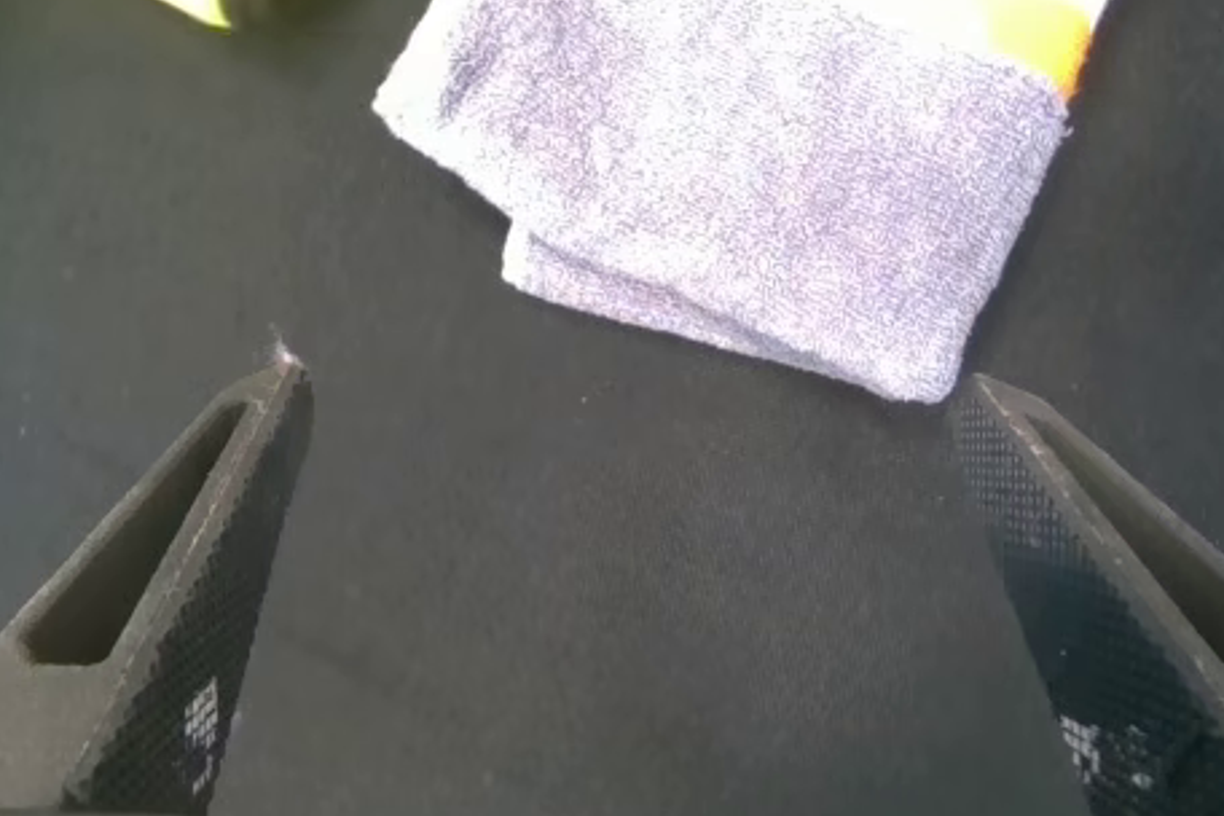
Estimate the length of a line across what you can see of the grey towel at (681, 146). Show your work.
Real size ~ 16.7 cm
Opposite edges: (409, 47), (1002, 263)
Size in the image = sqrt((1002 - 409)**2 + (263 - 47)**2) = 631 px
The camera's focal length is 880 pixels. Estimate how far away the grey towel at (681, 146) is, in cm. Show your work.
Depth = focal length * real size / size in the image = 880 * 16.7 / 631 = 23.3 cm
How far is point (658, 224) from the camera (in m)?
0.234
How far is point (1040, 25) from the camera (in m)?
0.221
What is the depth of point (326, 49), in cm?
29.0
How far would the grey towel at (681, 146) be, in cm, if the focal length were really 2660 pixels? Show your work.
Depth = focal length * real size / size in the image = 2660 * 16.7 / 631 = 70.4 cm
